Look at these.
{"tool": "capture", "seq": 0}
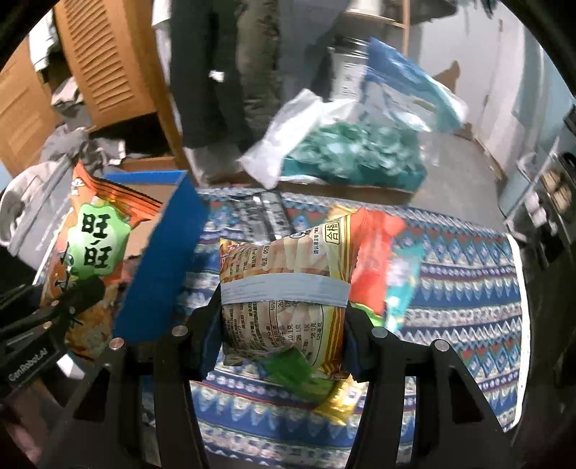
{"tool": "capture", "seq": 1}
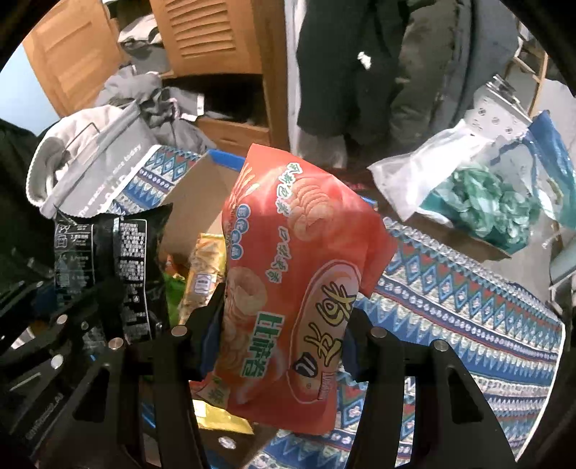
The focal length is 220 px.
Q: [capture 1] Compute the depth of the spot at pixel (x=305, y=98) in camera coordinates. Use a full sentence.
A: The range from the camera to the spot at pixel (x=305, y=98) is 42.6 centimetres.
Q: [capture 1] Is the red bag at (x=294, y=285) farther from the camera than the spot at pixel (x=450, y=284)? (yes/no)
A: No
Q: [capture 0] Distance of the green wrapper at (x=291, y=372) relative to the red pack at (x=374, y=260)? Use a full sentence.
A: The estimated distance from the green wrapper at (x=291, y=372) to the red pack at (x=374, y=260) is 16.4 centimetres.
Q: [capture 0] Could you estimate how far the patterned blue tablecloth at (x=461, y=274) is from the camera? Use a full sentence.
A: The depth at the patterned blue tablecloth at (x=461, y=274) is 28.4 centimetres.
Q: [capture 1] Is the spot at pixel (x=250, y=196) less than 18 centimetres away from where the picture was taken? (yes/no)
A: Yes
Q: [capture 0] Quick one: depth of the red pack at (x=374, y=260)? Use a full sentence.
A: Seen from the camera, the red pack at (x=374, y=260) lies at a depth of 25.3 centimetres.
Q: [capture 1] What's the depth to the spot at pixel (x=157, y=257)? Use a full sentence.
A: From the lens, the spot at pixel (x=157, y=257) is about 12.9 centimetres away.
